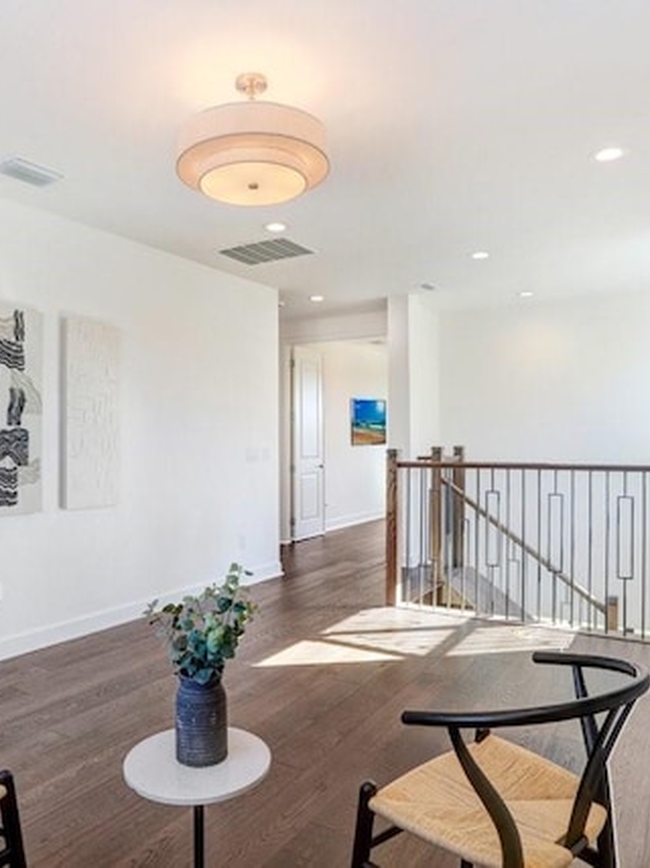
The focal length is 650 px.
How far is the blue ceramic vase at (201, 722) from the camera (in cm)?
168.2
